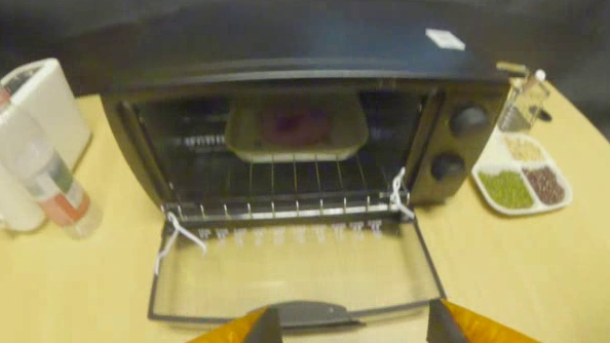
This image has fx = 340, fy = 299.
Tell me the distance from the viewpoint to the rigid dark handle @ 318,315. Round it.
27 cm from the camera.

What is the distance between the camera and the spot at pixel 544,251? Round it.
Close to 32 cm.

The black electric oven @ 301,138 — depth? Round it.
That's 38 cm.

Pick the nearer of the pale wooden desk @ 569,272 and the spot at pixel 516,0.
Going with the pale wooden desk @ 569,272.

